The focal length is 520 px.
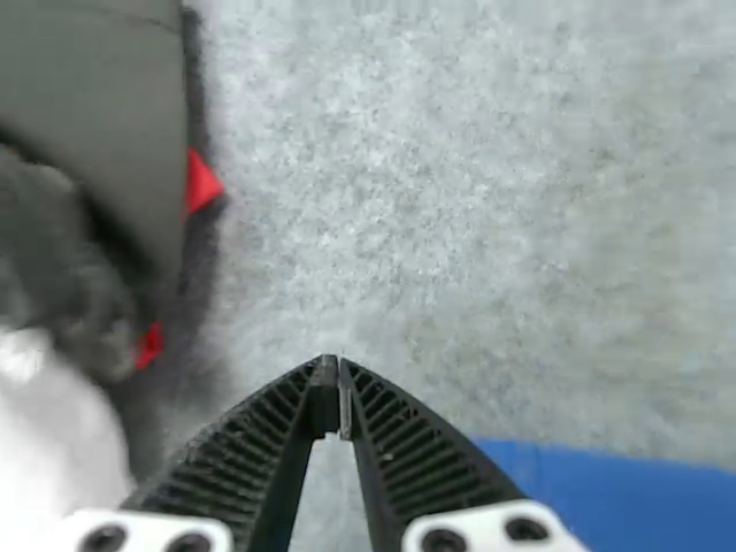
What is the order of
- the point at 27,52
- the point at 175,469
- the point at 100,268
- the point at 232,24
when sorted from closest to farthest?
the point at 175,469, the point at 100,268, the point at 27,52, the point at 232,24

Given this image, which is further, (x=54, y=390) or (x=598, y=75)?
(x=598, y=75)

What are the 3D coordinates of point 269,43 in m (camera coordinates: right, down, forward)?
(-0.027, -0.070, 0.161)

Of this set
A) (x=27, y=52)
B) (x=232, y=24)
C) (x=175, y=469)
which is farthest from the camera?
(x=232, y=24)

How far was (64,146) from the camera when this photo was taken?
138 mm

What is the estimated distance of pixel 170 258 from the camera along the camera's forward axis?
0.141 metres

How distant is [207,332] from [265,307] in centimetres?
1.9

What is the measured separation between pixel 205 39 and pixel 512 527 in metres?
0.154

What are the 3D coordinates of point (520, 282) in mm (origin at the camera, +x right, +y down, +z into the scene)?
(50, 3, 160)

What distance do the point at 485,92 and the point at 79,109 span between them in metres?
0.116

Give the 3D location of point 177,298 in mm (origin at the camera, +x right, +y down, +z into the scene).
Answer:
(-54, 8, 159)

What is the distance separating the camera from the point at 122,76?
143mm

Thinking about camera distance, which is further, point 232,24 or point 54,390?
point 232,24

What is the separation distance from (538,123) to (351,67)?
0.060m

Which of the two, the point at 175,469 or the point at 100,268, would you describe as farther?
the point at 100,268

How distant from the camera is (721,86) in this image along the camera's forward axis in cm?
16.3

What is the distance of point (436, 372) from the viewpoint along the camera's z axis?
15.9 cm

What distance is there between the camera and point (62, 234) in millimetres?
114

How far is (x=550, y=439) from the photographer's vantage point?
159 millimetres

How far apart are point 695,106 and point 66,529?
19.2cm

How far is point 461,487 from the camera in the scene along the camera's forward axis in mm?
83

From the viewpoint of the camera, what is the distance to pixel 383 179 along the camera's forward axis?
160 millimetres

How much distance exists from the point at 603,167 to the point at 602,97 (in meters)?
0.022
